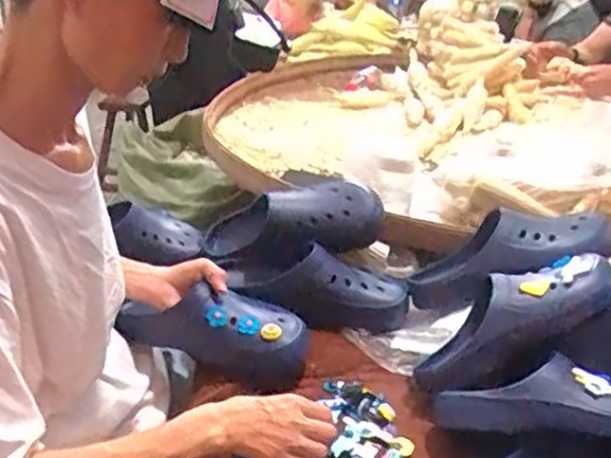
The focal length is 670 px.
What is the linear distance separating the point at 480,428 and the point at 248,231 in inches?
19.38

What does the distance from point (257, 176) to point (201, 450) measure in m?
0.59

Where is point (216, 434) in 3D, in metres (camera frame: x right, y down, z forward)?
(-0.089, 0.206, 0.665)

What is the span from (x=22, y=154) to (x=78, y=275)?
0.14 meters

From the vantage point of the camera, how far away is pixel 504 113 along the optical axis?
64.41 inches

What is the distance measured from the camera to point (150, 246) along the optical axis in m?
1.11

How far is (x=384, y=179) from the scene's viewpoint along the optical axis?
47.63 inches

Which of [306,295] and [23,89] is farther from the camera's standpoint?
[306,295]

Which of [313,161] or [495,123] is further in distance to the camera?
[495,123]

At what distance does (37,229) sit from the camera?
62.3 centimetres

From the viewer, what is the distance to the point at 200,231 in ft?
3.75

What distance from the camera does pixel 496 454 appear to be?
2.318 ft

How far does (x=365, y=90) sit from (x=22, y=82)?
1.44 metres

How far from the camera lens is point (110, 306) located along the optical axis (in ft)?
2.55

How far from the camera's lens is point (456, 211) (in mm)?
1063

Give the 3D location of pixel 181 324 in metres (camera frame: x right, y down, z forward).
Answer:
(-0.160, 0.124, 0.857)

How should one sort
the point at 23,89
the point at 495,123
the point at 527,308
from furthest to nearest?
the point at 495,123 > the point at 527,308 > the point at 23,89

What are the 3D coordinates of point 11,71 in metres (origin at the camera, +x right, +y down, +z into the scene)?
(-0.298, -0.160, 0.669)

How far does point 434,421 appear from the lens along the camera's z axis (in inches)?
29.54

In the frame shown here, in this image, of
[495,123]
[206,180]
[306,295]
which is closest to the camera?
[306,295]

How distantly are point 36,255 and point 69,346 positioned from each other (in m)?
0.12

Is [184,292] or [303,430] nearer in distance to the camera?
[303,430]

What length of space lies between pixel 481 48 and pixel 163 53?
1.33 m
